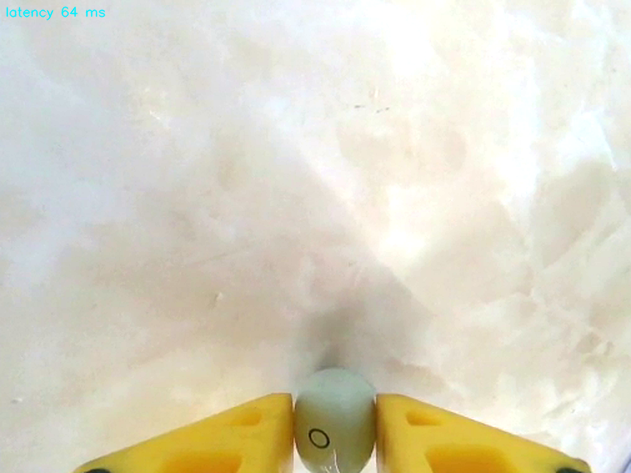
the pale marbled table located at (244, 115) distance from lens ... 7 cm.
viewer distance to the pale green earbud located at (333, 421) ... 8 cm.
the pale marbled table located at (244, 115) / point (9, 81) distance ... 3 cm.
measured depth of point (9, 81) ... 6 cm.
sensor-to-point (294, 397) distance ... 10 cm.
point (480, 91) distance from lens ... 9 cm.
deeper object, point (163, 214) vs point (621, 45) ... Point (621, 45).
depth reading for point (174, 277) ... 8 cm.
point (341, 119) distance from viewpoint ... 8 cm.
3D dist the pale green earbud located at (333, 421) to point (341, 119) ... 5 cm.
